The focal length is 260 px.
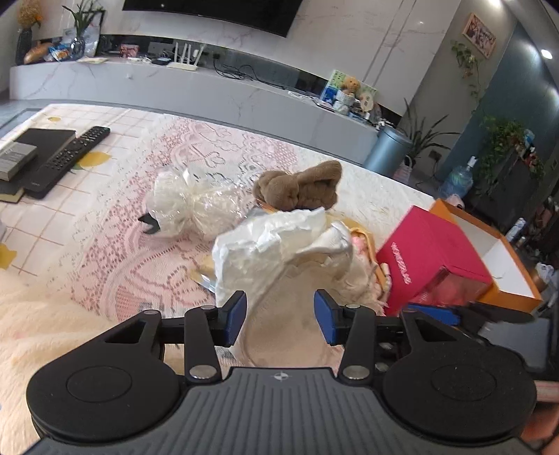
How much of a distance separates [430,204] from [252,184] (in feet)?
1.951

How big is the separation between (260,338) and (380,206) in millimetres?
442

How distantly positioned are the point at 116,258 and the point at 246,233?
15.5 centimetres

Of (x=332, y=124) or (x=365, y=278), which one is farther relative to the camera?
(x=332, y=124)

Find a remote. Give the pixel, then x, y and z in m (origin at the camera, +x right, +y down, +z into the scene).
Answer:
(66,158), at (-0.329, -0.118, 0.290)

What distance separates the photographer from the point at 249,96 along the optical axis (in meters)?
1.515

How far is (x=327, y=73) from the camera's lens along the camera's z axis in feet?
5.384

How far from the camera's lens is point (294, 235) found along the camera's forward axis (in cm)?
19.9

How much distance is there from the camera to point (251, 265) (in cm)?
17.7

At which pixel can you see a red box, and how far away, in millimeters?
(430, 259), 257 millimeters

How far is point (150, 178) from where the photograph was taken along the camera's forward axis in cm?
34.9

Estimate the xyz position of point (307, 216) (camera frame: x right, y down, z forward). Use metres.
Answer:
(0.023, -0.015, 0.216)

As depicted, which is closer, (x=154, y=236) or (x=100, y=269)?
(x=100, y=269)

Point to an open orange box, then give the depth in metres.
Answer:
(489, 245), 0.487 metres

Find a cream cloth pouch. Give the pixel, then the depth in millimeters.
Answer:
(280,252), 188 millimeters

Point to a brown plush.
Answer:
[300, 187]

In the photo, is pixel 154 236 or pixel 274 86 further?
pixel 274 86

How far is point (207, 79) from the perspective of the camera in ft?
4.614

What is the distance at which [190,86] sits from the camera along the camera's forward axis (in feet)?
4.665

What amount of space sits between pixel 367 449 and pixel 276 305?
0.532 ft

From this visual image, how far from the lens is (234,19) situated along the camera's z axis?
1.240 meters

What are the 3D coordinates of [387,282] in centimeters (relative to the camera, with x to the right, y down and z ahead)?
(13.8, 6.1, 31.1)
